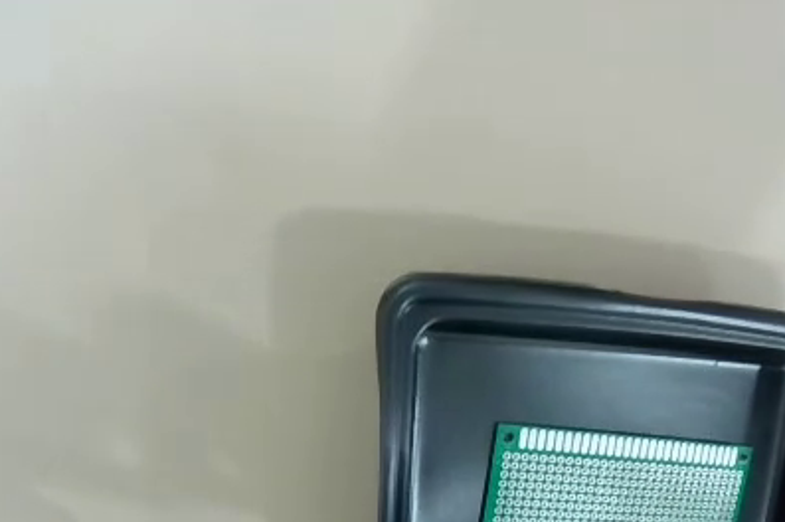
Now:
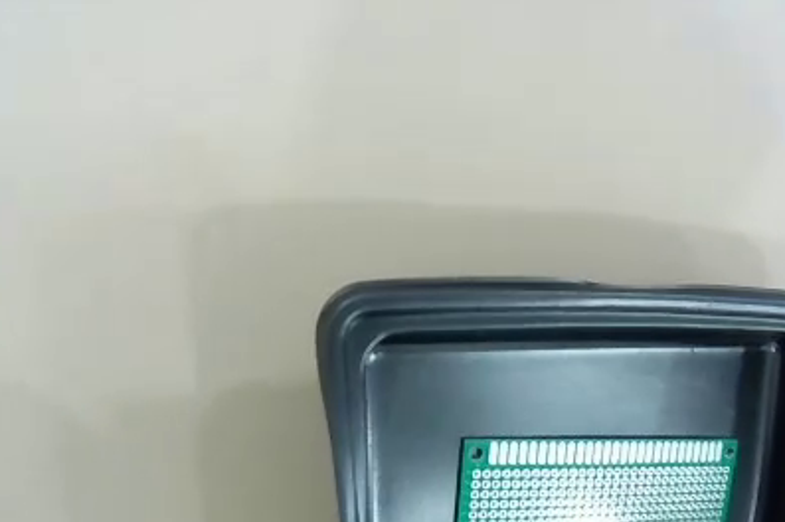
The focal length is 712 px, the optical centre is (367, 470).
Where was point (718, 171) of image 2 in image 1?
[740, 193]
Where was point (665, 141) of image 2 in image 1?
[693, 164]
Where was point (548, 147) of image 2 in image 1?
[588, 166]
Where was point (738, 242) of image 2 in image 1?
[755, 258]
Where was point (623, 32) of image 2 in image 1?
[659, 65]
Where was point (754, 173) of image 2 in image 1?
[773, 196]
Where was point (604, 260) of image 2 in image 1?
[633, 268]
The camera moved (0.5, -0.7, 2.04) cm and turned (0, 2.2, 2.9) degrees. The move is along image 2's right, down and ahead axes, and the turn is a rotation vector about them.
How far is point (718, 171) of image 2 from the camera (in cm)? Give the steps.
In image 1: (740, 193)
Lens distortion: too large to triangulate
Depth by eye ≈ 15.5 cm
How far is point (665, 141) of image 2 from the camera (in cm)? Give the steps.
In image 1: (693, 164)
Lens distortion: too large to triangulate
Depth by eye ≈ 15.2 cm
